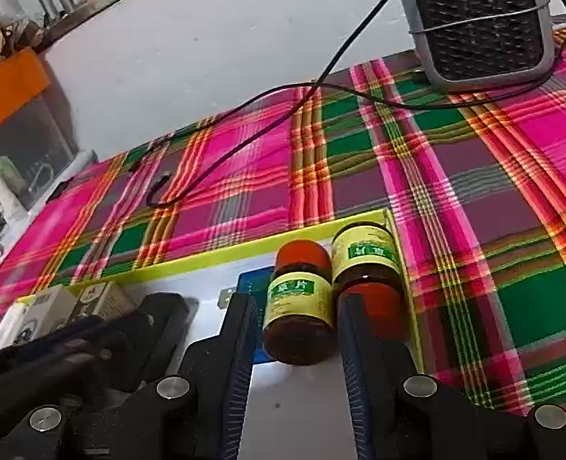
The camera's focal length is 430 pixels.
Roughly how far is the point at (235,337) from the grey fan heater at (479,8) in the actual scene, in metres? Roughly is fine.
That's roughly 0.30 meters.
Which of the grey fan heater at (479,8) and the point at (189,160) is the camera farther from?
The point at (189,160) is the more distant one.
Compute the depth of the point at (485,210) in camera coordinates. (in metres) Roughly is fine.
0.22 meters from the camera.
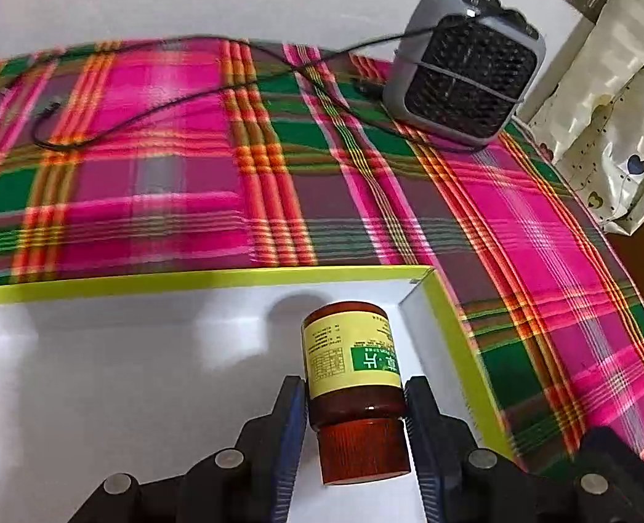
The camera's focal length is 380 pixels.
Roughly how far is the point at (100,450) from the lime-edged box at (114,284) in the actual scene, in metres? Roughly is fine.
That's roughly 0.06 meters.
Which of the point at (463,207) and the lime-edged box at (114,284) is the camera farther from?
The point at (463,207) is the more distant one.
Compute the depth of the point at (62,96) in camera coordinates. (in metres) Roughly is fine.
0.23 meters from the camera.
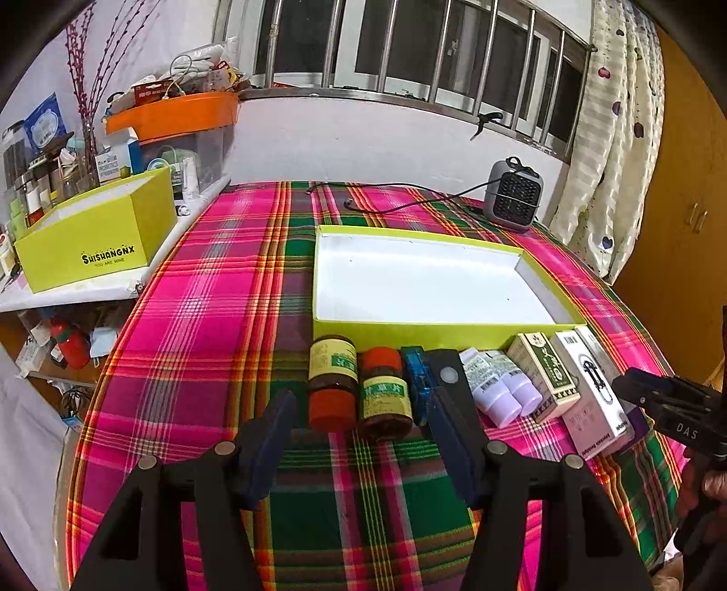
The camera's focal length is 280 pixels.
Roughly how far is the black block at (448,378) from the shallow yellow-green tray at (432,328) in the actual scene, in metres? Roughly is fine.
That's roughly 0.04 meters.
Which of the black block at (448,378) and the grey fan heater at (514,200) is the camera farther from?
The grey fan heater is the more distant one.
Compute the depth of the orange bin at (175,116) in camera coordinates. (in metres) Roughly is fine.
0.32 meters from the camera.
